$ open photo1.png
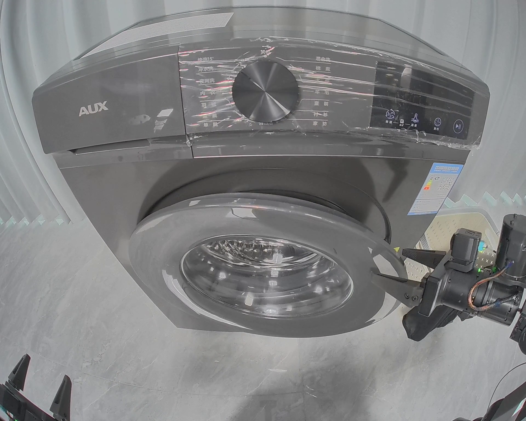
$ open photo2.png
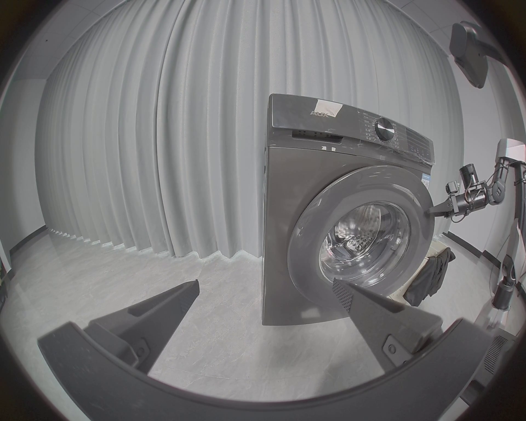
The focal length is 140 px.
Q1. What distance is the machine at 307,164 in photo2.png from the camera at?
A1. 31.1 cm, roughly.

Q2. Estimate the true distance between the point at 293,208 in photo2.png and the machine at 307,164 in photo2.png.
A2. Just about 11.3 cm.

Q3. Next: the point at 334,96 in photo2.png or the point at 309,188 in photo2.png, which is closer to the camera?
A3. The point at 309,188 in photo2.png is closer.

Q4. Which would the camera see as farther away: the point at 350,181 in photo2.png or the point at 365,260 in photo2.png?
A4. Probably the point at 365,260 in photo2.png.

